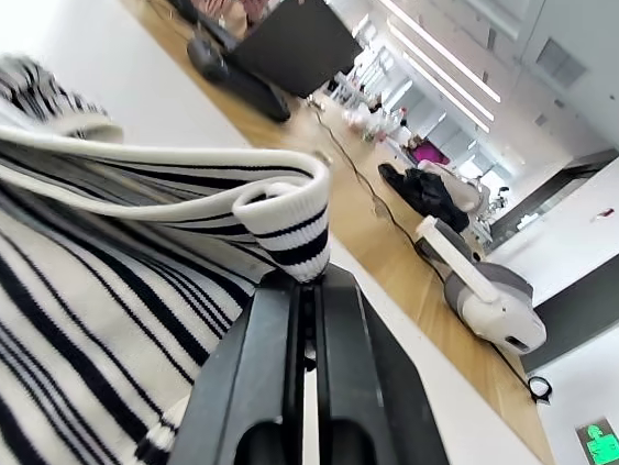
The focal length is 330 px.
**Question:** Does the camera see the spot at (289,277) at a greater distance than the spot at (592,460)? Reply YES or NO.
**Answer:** NO

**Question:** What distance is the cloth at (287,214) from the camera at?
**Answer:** Roughly 0.067 m.

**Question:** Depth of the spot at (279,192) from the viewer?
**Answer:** Close to 0.074 m.

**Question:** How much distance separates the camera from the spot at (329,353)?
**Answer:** Somewhere near 0.061 m.

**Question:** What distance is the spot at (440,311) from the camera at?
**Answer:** It's roughly 0.489 m from the lens.

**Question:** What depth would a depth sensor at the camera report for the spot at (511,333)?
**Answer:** Looks like 0.458 m.

